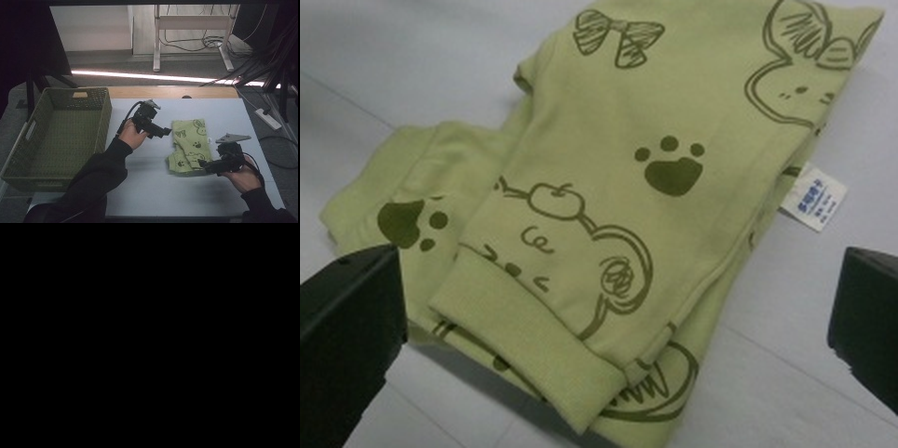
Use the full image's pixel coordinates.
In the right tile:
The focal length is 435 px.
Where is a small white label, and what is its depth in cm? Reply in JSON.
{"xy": [816, 200], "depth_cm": 18.9}
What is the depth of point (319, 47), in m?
0.253
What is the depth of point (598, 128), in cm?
18.6
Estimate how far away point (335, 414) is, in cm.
6.6
